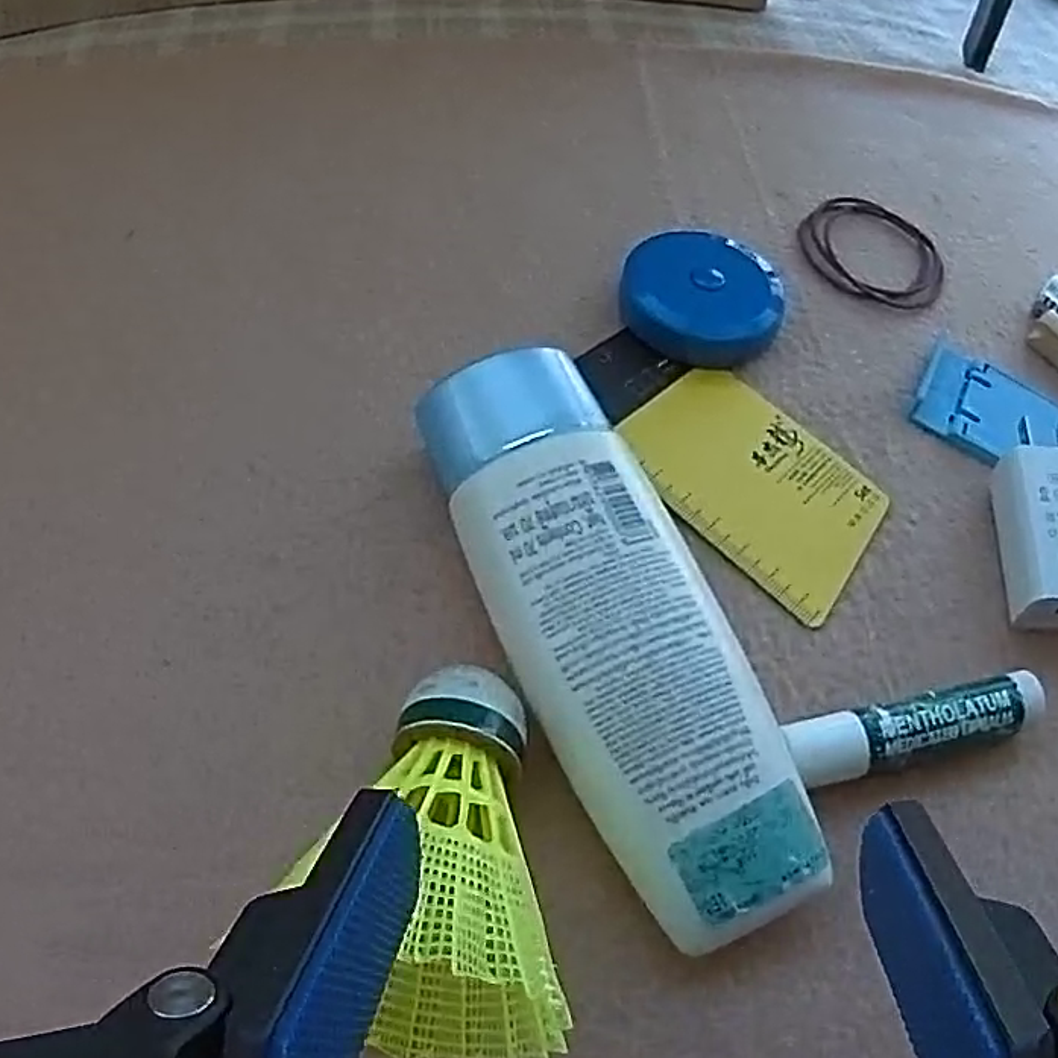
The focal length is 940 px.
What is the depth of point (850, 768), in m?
0.202
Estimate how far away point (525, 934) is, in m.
0.144
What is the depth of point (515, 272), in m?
0.277
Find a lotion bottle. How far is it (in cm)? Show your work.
Pixel: (621, 653)
Opposite edges: (522, 695), (713, 595)
Size in pixels = sqrt((713 - 522)^2 + (695 - 595)^2) = 216 px
Real size: about 4.6 cm
Distance from the camera = focal length * real size / size in pixels = 940 * 4.6 / 216 = 20.0 cm
